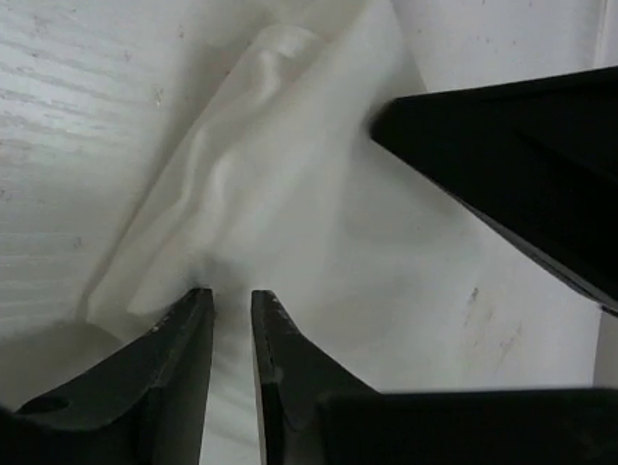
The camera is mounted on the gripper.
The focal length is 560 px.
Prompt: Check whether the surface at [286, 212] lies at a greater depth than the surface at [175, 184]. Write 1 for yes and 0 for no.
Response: 1

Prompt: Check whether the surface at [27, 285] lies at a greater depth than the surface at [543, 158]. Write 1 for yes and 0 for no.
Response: 0

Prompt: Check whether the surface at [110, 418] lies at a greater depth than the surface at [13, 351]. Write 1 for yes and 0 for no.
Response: 0

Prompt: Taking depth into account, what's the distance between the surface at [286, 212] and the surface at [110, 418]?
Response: 12.1 cm.

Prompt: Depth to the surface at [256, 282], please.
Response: 17.2 cm.

